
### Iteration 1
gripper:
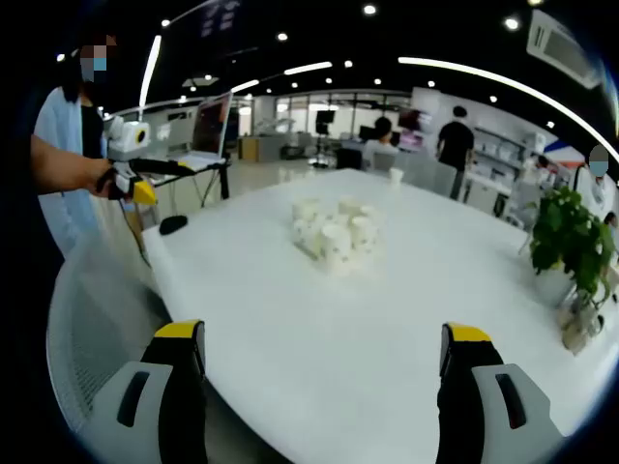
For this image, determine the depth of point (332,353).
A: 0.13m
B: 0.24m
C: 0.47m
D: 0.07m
B
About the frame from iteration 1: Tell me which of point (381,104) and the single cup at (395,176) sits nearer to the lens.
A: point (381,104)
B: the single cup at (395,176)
B
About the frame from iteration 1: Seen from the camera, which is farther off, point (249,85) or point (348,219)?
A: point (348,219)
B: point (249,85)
B

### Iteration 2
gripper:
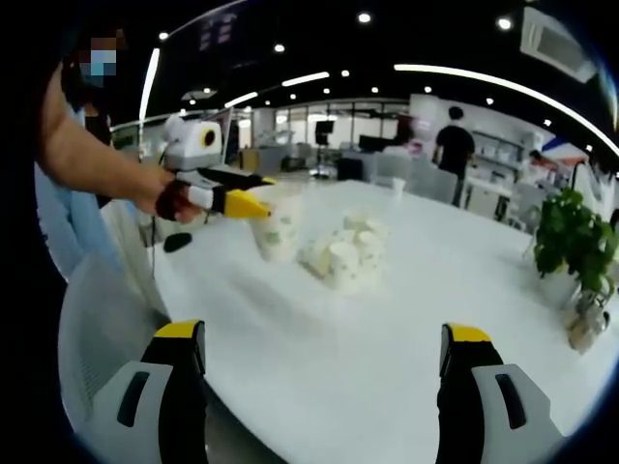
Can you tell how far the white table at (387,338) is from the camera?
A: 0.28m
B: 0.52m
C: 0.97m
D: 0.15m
A
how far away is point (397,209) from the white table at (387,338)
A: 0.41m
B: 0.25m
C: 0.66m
C

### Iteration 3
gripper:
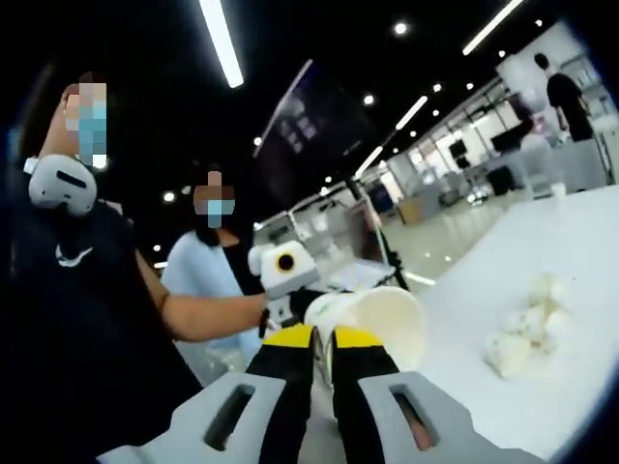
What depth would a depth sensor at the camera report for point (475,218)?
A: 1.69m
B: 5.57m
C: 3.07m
C
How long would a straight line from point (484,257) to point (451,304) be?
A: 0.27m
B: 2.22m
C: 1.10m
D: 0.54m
A
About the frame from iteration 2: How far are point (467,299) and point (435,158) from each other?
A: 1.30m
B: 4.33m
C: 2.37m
C
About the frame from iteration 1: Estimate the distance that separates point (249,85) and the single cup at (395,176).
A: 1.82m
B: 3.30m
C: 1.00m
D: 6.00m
D
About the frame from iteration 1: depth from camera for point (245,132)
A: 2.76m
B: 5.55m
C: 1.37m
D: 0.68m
B
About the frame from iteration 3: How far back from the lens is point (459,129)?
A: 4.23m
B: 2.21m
A
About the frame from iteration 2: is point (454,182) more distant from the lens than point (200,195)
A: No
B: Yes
B
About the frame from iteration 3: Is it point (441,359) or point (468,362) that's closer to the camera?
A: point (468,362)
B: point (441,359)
A
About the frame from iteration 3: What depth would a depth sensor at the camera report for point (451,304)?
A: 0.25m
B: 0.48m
B
